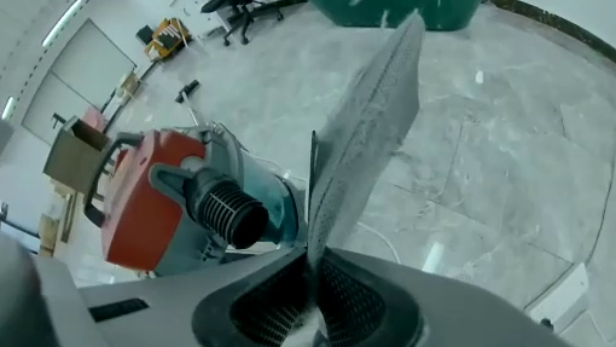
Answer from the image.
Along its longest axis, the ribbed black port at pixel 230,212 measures 67 mm.
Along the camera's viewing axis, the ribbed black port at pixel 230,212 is 151 mm out.
